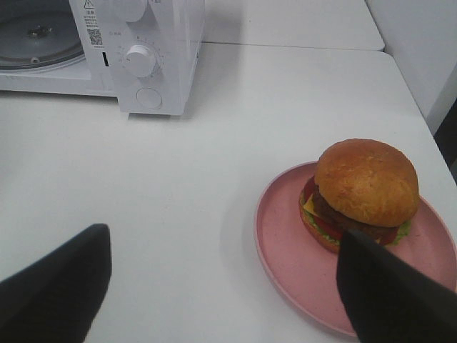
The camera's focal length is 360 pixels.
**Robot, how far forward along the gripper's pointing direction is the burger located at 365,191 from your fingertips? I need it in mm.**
189 mm more.

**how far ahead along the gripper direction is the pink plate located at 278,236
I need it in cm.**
Close to 22.7 cm.

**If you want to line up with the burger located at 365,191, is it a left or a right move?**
Hmm, right.

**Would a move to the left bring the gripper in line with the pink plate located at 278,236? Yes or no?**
No.

